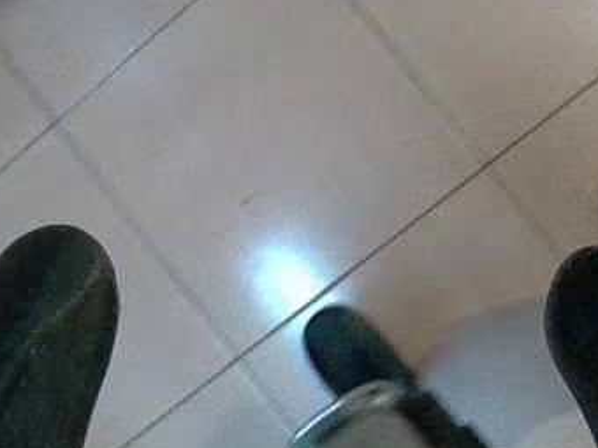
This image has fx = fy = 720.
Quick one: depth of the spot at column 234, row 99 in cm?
67.8
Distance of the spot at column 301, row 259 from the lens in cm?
67.5
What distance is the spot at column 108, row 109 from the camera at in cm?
69.4
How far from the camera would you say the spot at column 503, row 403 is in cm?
65.4
